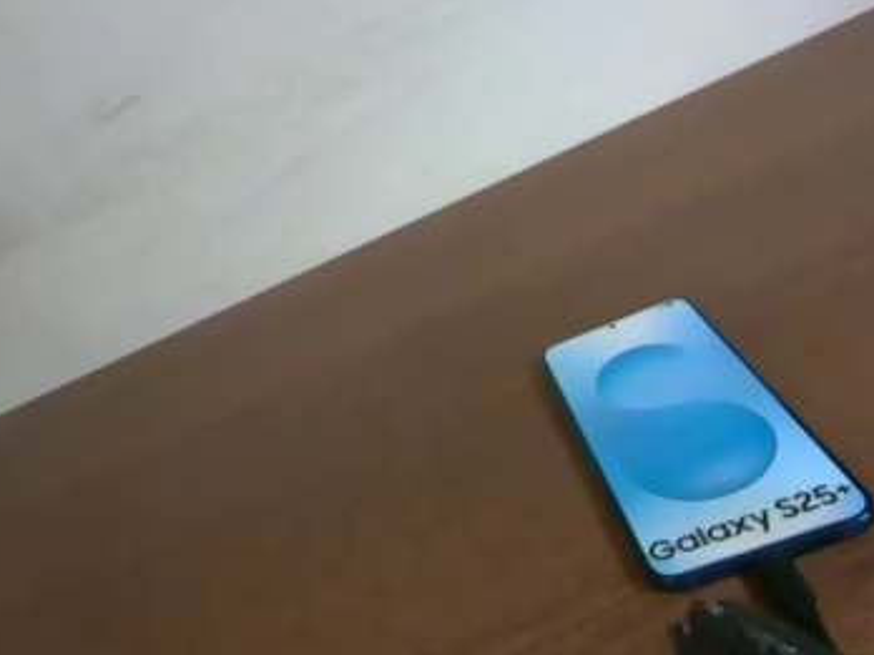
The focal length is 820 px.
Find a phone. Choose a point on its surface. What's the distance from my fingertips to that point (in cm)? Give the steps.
Where the fingertips would meet: pixel (315, 636), depth: about 9.5 cm
Phone: pixel (737, 495), depth: about 29.2 cm
Forward = object depth - fingertip depth = 29.2 - 9.5 = 19.7 cm
Right of the fingertips: about 15.0 cm
Down from the fingertips: about 1.9 cm
Distance = sqrt(forward^2 + right^2 + down^2) = sqrt(19.7^2 + 15.0^2 + 1.9^2) = 24.8 cm
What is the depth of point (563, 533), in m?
0.32
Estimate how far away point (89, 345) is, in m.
0.64
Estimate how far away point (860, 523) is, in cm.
26.9
